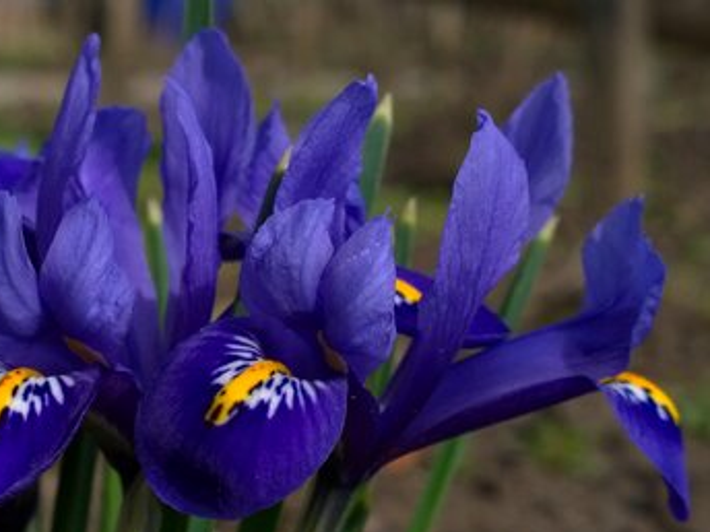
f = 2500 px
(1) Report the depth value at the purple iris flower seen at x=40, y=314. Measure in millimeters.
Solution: That's 391 mm.
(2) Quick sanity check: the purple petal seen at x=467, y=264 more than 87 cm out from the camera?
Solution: No
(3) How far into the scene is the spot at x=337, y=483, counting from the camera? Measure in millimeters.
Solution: Somewhere near 414 mm.
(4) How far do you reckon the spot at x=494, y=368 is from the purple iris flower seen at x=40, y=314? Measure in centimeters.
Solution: That's roughly 7.7 cm.
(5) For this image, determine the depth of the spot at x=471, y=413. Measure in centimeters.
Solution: The camera is 41.2 cm from the spot at x=471, y=413.
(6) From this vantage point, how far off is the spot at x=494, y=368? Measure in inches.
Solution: I'd estimate 16.2 in.
